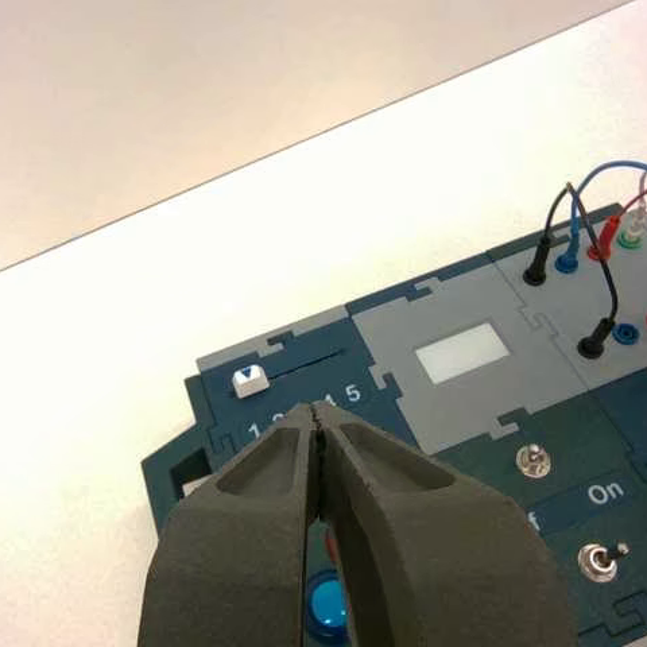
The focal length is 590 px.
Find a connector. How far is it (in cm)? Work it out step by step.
Location: (592, 347)
Opposite edges: (582, 356), (614, 323)
Span in the image = √((614 − 582)² + (356 − 323)²) = 46 px
Real span ≈ 2.5 cm
Distance = focal length × real span ÷ span in the image = 590 × 2.5 ÷ 46 = 32.1 cm
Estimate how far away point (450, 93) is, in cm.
55.3
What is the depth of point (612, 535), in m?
0.279
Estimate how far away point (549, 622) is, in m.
0.070
